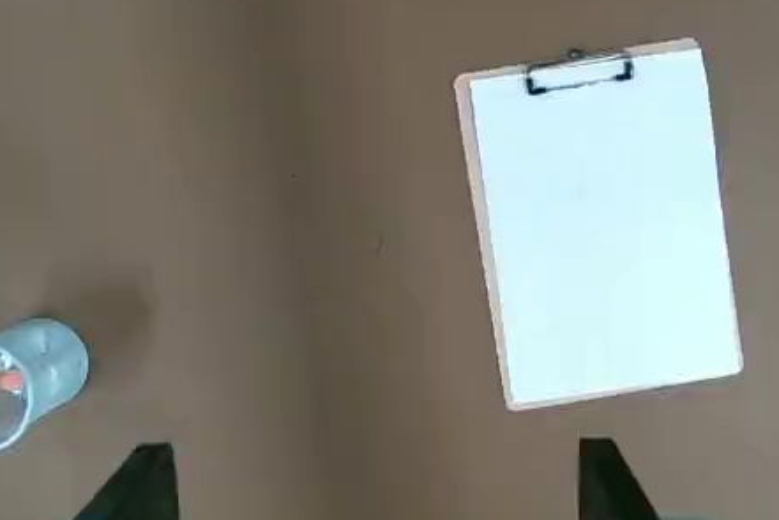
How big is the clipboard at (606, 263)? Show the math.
Actual span ≈ 31.5 cm
Opposite edges: (575, 50), (626, 391)
Span in pixels = √((626 - 575)² + (391 - 50)²) = 345 px
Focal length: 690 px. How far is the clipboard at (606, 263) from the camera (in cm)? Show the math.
Depth = focal length · actual span / span in pixels = 690 · 31.5 / 345 = 63.0 cm
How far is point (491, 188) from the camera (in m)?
0.620
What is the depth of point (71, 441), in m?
0.628
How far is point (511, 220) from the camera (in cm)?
62.1
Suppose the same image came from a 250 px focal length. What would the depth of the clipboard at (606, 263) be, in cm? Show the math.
Depth = focal length · actual span / span in pixels = 250 · 31.5 / 345 = 22.8 cm
